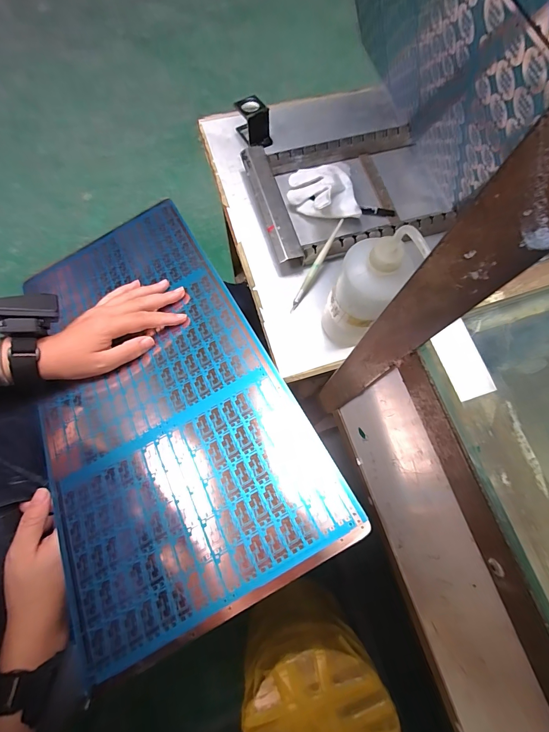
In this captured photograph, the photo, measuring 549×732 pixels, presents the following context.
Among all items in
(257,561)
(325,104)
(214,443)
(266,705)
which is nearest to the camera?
(257,561)

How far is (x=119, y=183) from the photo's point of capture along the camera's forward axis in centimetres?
112.9

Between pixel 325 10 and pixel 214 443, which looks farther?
pixel 325 10

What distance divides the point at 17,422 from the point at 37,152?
4.064 feet

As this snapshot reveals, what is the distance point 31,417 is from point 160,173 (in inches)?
40.97

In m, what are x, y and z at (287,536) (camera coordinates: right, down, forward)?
(0.010, 0.138, 0.276)

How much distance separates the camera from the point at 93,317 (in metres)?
0.365

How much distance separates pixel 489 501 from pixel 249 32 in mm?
1717

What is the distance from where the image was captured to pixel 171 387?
1.161 ft

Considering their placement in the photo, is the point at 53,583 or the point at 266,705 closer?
the point at 53,583

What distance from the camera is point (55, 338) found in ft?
1.165

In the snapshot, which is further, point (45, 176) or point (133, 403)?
point (45, 176)

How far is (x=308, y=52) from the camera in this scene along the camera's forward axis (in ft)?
4.243

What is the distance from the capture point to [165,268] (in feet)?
1.415

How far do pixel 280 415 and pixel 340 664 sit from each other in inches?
17.15

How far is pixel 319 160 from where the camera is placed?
1.756 ft

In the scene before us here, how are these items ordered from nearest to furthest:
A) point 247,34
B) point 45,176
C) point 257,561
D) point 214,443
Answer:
1. point 257,561
2. point 214,443
3. point 45,176
4. point 247,34

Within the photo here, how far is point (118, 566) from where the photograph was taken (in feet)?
0.946

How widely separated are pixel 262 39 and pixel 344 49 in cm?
30.9

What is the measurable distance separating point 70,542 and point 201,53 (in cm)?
167.4

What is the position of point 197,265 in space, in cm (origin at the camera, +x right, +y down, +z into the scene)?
(-9.6, -12.5, 42.4)

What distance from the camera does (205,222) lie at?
3.636ft

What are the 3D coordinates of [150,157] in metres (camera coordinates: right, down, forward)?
(-0.422, -0.706, 1.154)
